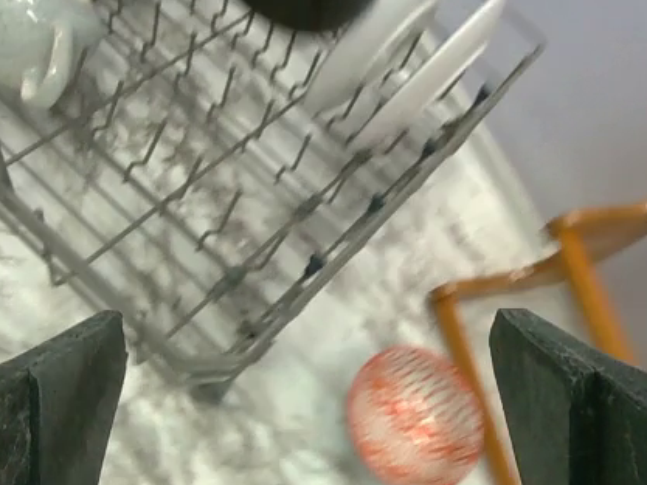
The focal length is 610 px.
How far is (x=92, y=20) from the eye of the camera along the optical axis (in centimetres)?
50.5

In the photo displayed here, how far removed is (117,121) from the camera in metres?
0.590

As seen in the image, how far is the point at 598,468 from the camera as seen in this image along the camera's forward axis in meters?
0.092

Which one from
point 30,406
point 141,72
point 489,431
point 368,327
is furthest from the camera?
point 141,72

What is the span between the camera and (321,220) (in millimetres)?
606

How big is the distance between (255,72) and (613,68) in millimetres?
365

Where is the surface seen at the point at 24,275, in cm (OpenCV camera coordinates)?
(-24.4, 2.7, 50.2)

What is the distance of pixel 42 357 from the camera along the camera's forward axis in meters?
0.111

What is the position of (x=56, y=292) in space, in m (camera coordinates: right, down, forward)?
(-0.219, 0.041, 0.504)

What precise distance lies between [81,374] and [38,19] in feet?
1.442

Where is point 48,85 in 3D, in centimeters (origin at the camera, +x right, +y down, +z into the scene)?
(-21.4, -12.2, 47.8)

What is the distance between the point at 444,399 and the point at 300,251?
0.621 ft

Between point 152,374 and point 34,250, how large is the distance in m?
0.144

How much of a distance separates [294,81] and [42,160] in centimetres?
27.4

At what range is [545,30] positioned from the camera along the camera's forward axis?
2.076 feet

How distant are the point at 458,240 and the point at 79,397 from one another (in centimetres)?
56.7

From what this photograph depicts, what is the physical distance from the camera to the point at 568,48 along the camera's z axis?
0.615 meters

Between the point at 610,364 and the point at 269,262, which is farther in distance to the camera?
the point at 269,262

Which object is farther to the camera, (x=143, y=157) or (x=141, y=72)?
(x=141, y=72)

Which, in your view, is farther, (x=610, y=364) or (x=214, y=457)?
(x=214, y=457)

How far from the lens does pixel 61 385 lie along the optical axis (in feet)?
0.369

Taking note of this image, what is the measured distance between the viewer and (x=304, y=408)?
0.523 meters

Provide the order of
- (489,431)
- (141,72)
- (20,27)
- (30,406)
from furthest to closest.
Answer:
1. (141,72)
2. (489,431)
3. (20,27)
4. (30,406)
